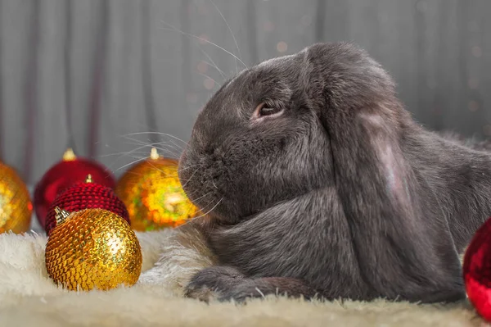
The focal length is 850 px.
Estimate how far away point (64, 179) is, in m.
0.780
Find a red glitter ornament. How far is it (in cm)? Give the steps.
Location: (86, 201)
Edge pixels: (50, 207), (118, 197)
Span in pixels = √((118 - 50)² + (207 - 197)²) = 69 px
Real span ≈ 5.1 cm
Depth = focal length × real span / span in pixels = 850 × 5.1 / 69 = 62.8 cm
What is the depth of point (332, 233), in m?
0.491
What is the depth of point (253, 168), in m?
0.517
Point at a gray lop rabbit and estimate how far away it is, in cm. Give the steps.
Location: (329, 185)
Edge pixels: (189, 143), (474, 229)
Span in pixels = √((474 - 189)² + (229 - 143)²) = 298 px
Real span ≈ 17.9 cm
Depth = focal length × real span / span in pixels = 850 × 17.9 / 298 = 51.1 cm
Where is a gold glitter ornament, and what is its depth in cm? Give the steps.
Location: (92, 251)
Edge pixels: (47, 242), (141, 260)
Span in pixels = √((141 - 47)² + (260 - 242)²) = 96 px
Real span ≈ 5.8 cm
Depth = focal length × real span / span in pixels = 850 × 5.8 / 96 = 51.4 cm
